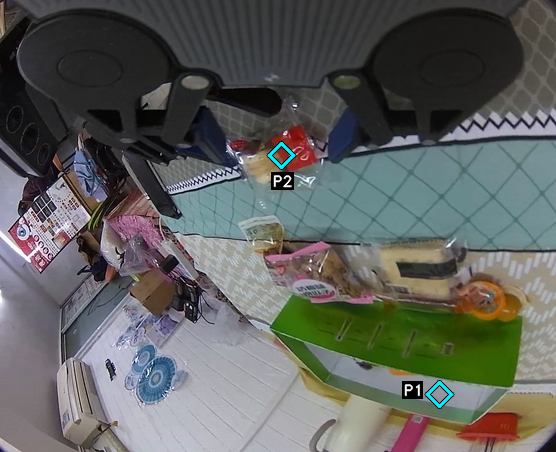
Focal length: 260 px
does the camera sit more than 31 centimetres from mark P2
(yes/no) No
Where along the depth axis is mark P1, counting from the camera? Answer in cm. 25.8 centimetres
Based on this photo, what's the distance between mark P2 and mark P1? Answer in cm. 40.2 centimetres
